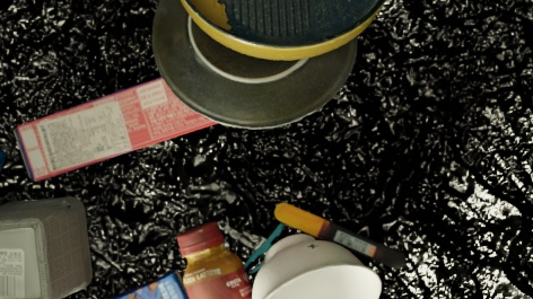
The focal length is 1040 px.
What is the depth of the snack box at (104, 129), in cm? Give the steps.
Edge pixels: (29, 174), (208, 117)
Real span parallel to the image plane ≈ 17.2 cm
Apparent span = √((208 − 29)² + (174 − 117)²) = 188 px
Depth = focal length × real span ÷ apparent span = 1040 × 17.2 ÷ 188 = 95.1 cm
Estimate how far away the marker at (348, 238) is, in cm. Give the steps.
Edge pixels: (275, 209), (406, 263)
Real span parallel to the image plane ≈ 12.7 cm
Apparent span = √((406 − 275)² + (263 − 209)²) = 142 px
Depth = focal length × real span ÷ apparent span = 1040 × 12.7 ÷ 142 = 93.0 cm
